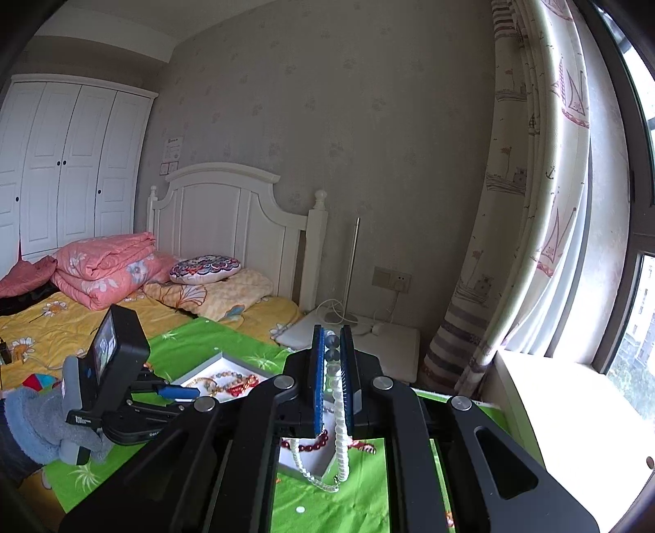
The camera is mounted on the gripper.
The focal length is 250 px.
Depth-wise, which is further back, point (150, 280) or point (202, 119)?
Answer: point (202, 119)
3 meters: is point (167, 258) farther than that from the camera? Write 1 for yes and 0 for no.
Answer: 0
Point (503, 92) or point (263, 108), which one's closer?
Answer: point (503, 92)
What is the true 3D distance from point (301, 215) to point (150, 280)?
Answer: approximately 0.87 meters
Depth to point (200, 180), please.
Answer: approximately 1.38 meters
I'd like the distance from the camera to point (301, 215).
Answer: approximately 1.23 meters
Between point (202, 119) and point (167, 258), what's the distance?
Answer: approximately 1.00 meters
